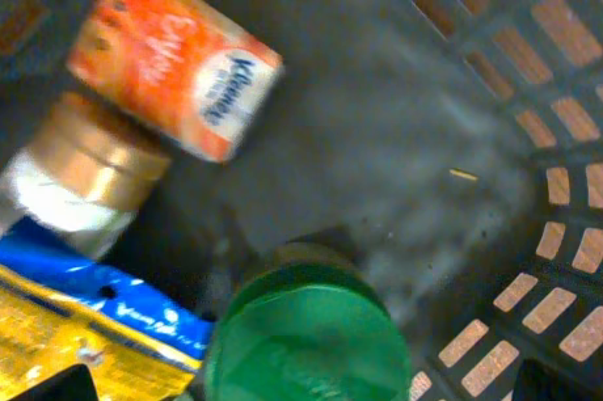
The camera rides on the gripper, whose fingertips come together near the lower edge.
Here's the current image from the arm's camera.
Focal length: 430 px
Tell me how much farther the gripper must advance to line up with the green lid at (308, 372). Close to 0.031 m.
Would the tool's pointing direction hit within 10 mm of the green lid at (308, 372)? no
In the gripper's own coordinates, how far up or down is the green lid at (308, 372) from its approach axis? Move 0.025 m down.
